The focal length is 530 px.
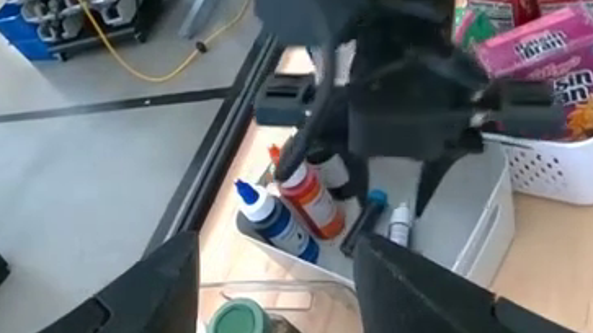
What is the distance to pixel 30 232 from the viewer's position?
238.7cm

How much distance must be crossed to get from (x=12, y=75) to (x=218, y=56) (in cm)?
215.4

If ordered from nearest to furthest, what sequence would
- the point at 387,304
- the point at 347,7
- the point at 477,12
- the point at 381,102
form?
the point at 387,304 < the point at 347,7 < the point at 381,102 < the point at 477,12

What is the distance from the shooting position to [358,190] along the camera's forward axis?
20.20 inches

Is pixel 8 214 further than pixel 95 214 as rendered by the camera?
Yes

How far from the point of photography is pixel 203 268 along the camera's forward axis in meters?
0.554

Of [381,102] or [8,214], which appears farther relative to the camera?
[8,214]

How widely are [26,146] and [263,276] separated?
9.681 ft

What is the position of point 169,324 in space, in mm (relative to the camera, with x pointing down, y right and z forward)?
(24, -19, 77)

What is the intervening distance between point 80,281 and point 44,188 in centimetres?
80.5

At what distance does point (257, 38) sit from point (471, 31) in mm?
2223

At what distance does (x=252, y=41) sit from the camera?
256.8 cm

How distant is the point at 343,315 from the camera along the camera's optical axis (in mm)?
450

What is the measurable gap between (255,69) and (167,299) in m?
0.660

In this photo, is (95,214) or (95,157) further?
(95,157)

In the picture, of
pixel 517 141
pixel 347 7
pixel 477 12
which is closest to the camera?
pixel 347 7

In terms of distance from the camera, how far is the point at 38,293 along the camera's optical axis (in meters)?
2.076

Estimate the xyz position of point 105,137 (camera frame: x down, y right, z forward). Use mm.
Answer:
(-148, -985, 2624)

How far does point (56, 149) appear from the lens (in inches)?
109.90

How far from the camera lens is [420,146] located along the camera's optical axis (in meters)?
0.284

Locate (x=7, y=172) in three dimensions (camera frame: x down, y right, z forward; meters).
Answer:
(0.033, -1.681, 2.887)

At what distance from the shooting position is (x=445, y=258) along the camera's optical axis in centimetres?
44.2

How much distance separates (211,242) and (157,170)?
5.725 feet
